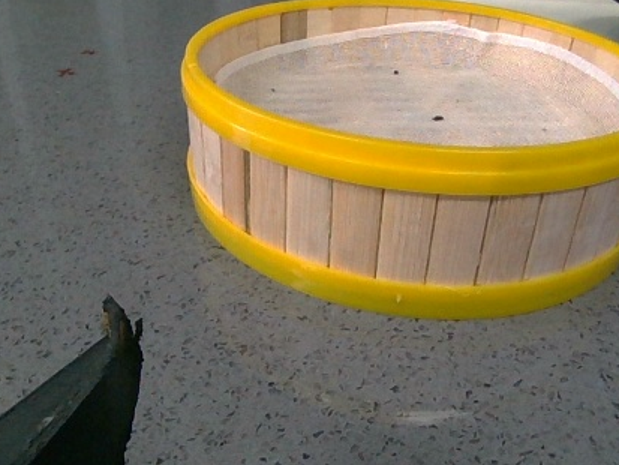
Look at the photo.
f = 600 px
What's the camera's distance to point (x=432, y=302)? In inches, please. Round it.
around 8 in
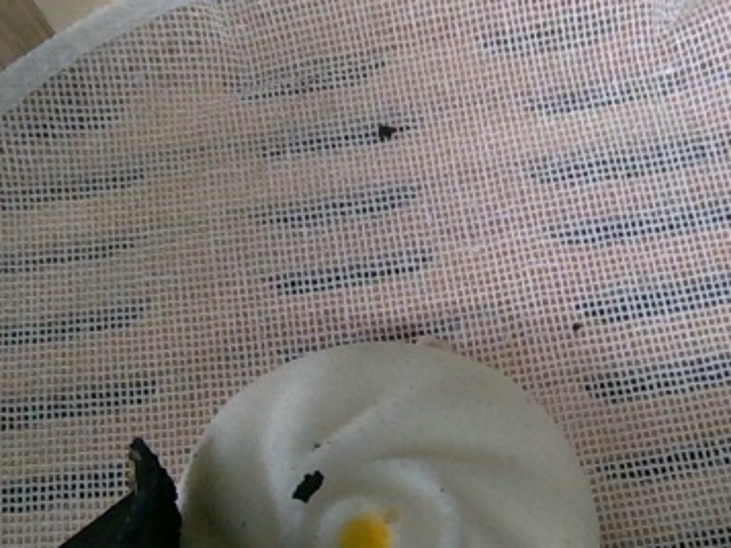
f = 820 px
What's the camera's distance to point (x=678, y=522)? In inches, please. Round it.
around 5 in
